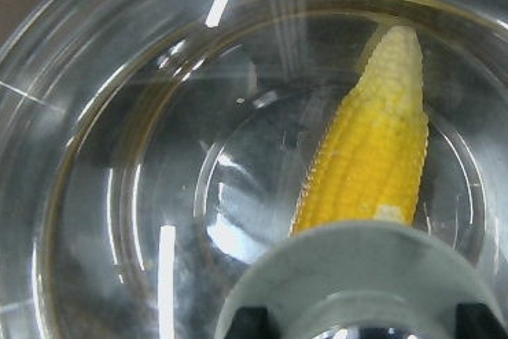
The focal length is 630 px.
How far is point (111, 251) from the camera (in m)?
0.264
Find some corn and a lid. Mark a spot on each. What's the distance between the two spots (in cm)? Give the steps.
Corn: at (367, 169), depth ≈ 24.1 cm
Lid: at (137, 136), depth ≈ 26.4 cm
Difference across the image ≈ 9.4 cm
Depth difference = 26.4 - 24.1 = 2.3 cm
Total distance = √(difference across the image² + depth difference²) = √(9.4² + 2.3²) = 9.7 cm
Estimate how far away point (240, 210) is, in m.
0.299
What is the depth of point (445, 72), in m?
0.266
